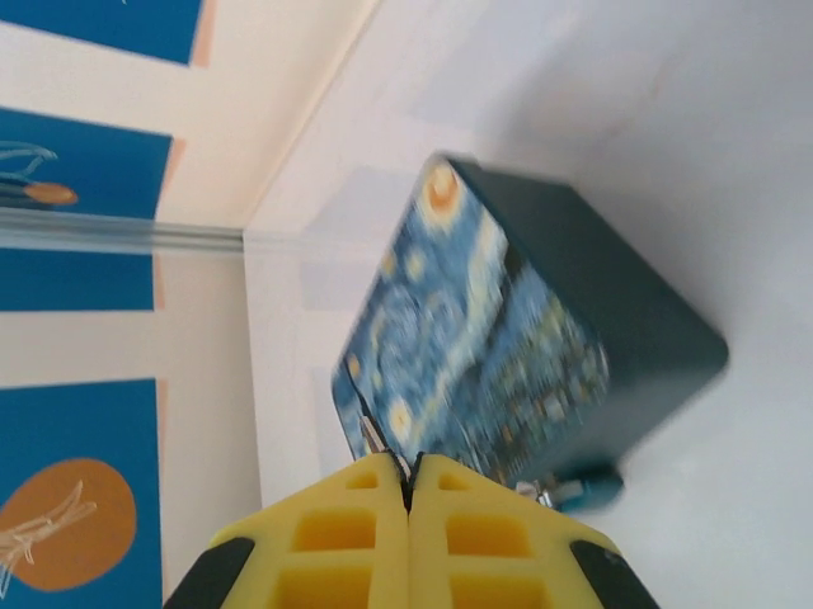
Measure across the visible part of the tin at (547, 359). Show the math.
Real size ≈ 14.8 cm
Opposite edges: (372, 284), (671, 413)
Size in pixels = sqrt((671 - 372)^2 + (413 - 284)^2) = 326 px
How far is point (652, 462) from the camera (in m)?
0.211
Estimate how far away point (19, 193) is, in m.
0.669
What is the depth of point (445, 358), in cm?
21.1
